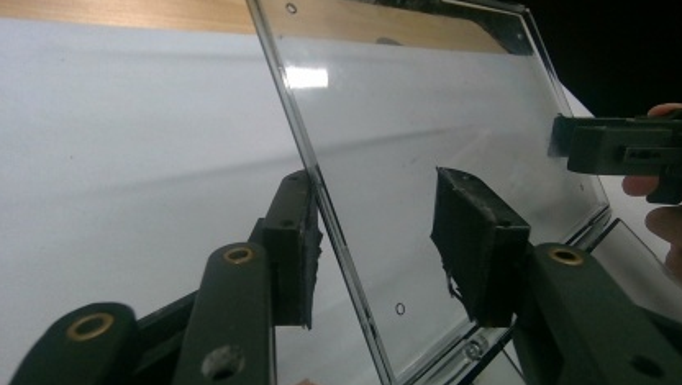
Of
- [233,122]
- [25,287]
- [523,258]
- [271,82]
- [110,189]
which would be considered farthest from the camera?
[271,82]

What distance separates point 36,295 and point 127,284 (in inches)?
0.88

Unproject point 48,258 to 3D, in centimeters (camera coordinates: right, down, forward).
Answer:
(-9.0, 2.0, 10.8)

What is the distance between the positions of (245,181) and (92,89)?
0.07 metres

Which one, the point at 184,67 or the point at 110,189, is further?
the point at 184,67

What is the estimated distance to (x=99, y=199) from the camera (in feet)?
0.41

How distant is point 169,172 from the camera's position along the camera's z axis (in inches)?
5.65

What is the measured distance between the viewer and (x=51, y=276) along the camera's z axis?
106 millimetres

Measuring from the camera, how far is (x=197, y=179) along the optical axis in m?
0.15

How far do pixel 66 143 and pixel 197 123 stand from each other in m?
0.05

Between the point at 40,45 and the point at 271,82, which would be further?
the point at 271,82

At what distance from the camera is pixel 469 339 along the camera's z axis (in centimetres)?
9.2

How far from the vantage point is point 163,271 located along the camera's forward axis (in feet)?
0.40

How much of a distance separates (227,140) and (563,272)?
14.4 centimetres

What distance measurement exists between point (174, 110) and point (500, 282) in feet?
0.50

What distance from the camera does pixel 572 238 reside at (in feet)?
0.58

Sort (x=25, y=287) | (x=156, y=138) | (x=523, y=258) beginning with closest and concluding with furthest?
(x=523, y=258), (x=25, y=287), (x=156, y=138)

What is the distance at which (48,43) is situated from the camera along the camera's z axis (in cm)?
15.5

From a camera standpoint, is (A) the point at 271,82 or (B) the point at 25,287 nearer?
(B) the point at 25,287

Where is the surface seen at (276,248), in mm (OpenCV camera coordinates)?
(-13, 11, 73)

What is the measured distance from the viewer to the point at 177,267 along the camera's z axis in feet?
0.41

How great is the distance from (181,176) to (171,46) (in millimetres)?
85

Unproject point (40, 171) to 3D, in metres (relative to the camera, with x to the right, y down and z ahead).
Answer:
(-0.104, -0.007, 0.122)
